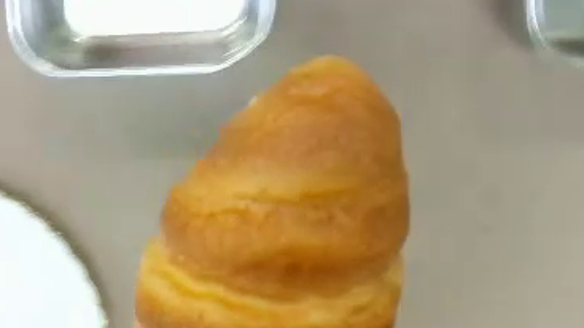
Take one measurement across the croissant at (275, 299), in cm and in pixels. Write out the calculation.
Actual span ≈ 5.3 cm
Endpoints: (141, 267), (392, 327)
Span in the image = √((392 − 141)² + (327 − 267)²) = 258 px
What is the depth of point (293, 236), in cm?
10.2
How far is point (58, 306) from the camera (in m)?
0.373
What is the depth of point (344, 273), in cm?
10.4
